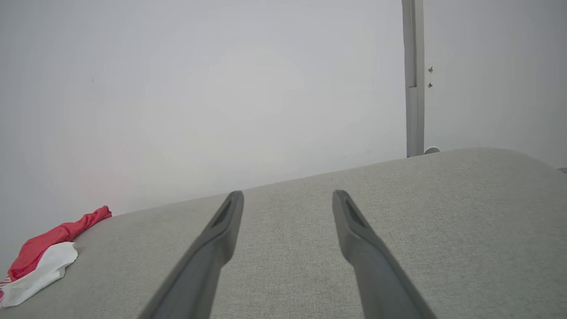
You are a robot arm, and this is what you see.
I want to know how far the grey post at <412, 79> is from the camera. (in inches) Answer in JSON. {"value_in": 22.8}
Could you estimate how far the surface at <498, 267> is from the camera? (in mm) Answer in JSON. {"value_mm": 203}
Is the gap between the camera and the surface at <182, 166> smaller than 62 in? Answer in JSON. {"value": true}
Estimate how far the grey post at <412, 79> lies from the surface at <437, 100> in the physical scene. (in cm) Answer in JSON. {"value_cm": 9.9}
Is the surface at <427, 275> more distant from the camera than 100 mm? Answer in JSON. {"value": true}
